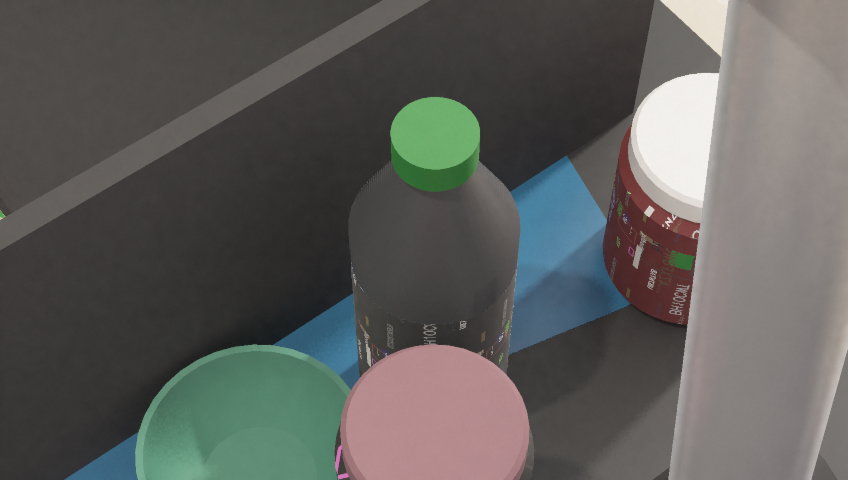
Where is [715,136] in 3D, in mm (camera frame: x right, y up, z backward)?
(67, 24, -351)

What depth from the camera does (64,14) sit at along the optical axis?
2.563 ft

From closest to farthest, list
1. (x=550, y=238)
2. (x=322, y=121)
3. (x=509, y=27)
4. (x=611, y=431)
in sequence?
(x=322, y=121)
(x=509, y=27)
(x=611, y=431)
(x=550, y=238)

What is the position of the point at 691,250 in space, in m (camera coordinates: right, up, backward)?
(0.110, -0.004, -0.630)

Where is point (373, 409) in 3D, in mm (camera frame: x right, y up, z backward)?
(-17, -56, -509)

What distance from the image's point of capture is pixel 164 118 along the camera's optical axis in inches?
29.37

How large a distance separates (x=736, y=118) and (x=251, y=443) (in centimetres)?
36.7

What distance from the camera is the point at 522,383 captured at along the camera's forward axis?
2.207 feet

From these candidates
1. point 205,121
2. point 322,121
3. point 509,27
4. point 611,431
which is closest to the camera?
point 205,121

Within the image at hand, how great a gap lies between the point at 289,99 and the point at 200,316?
0.12 meters

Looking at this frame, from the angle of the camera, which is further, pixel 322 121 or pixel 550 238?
pixel 550 238

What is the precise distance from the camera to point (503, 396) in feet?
1.68

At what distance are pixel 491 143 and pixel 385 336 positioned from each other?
0.13m

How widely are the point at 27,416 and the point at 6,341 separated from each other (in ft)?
0.18

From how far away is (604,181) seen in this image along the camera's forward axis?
730 mm

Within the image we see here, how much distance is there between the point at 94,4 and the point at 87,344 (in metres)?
0.26

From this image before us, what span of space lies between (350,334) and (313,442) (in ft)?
0.19

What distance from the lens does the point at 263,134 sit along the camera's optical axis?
56.0 centimetres

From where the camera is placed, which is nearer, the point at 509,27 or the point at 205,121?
the point at 205,121

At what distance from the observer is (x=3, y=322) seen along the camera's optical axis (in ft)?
1.77

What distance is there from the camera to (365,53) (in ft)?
1.85

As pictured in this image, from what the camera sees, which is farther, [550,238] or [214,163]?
[550,238]

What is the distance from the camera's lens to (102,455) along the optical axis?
0.65m
